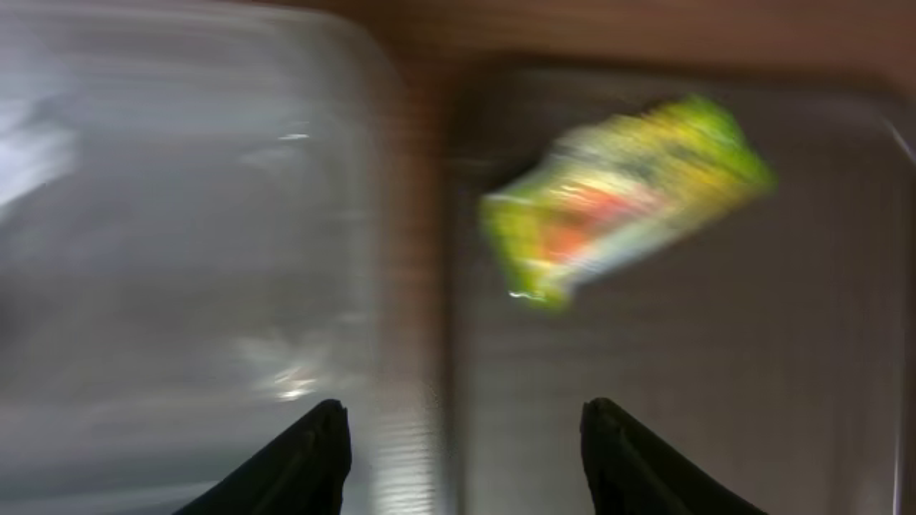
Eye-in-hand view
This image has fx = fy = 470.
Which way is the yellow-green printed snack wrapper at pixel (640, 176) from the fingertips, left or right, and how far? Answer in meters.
Right by 0.090 meters
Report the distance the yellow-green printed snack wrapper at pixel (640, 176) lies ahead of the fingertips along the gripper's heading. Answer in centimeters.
15.7 centimeters
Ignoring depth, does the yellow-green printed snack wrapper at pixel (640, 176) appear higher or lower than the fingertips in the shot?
Higher
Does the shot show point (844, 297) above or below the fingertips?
Above
